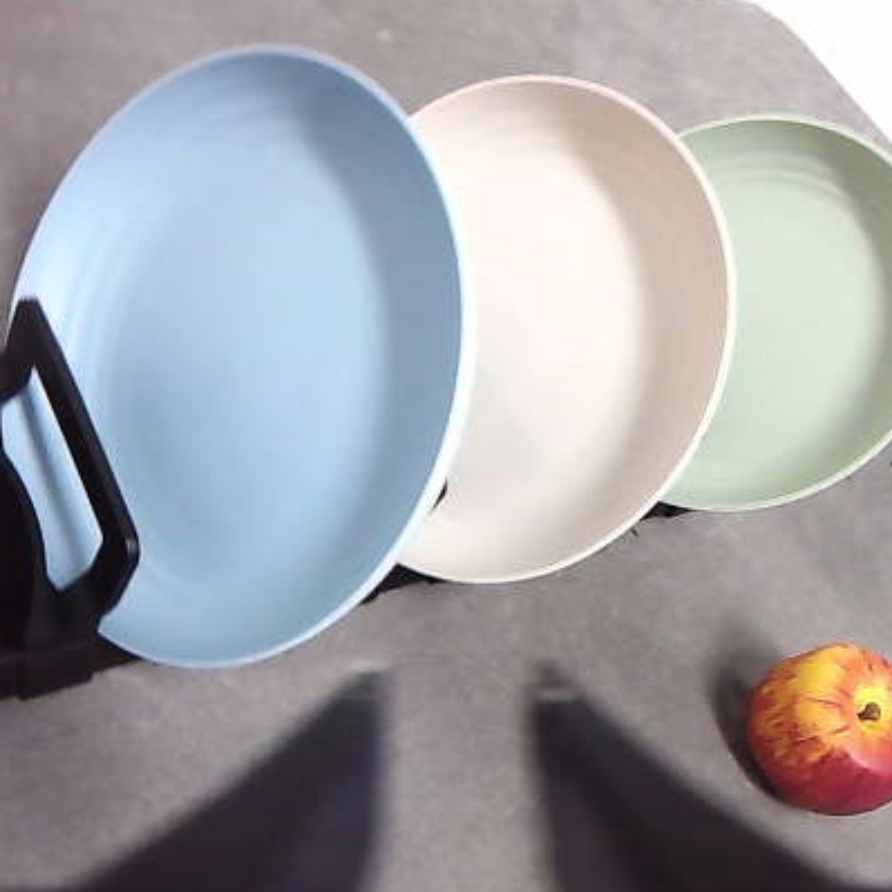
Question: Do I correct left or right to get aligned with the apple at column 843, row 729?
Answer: right

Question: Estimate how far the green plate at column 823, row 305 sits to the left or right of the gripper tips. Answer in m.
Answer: right by 0.180 m

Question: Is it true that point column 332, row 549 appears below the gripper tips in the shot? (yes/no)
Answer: no

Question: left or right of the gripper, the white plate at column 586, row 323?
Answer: right

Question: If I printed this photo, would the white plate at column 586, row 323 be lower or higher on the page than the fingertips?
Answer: higher

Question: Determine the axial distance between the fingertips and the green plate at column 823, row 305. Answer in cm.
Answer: 39.0 cm

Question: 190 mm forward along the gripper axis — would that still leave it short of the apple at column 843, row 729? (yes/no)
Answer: yes

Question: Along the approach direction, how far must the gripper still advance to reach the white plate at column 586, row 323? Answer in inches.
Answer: 11.2 in

